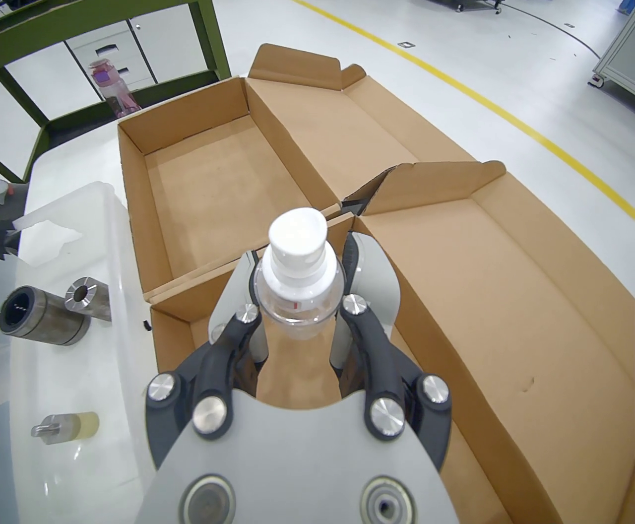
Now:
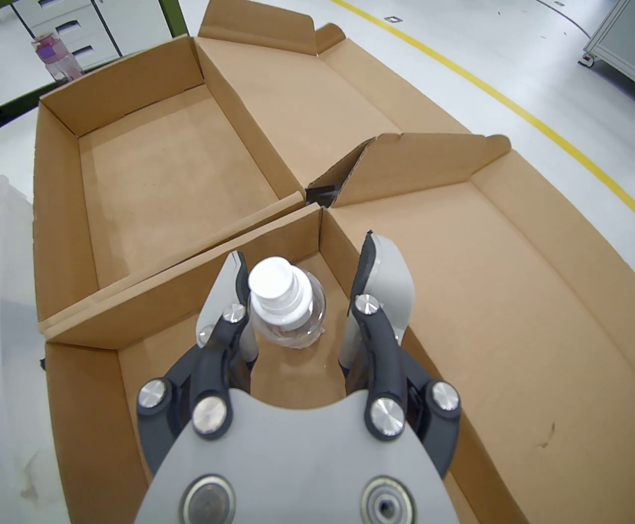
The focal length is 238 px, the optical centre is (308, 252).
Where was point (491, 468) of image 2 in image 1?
[482, 401]
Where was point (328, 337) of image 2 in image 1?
hidden
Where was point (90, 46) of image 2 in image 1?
[126, 68]
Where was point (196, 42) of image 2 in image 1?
[246, 82]
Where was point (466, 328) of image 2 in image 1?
[462, 305]
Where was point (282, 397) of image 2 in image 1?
[320, 361]
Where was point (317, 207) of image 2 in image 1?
[351, 215]
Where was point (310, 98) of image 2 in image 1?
[340, 130]
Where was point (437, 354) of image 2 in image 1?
[440, 319]
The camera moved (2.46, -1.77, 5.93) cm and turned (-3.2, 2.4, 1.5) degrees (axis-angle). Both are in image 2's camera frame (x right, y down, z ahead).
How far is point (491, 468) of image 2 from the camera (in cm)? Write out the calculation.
Match in image 1: (482, 401)
Lens distortion: too large to triangulate
Depth by eye ≈ 10.9 cm
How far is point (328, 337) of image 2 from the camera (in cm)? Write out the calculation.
Match in image 1: hidden, so can't triangulate
Depth by eye ≈ 19.8 cm
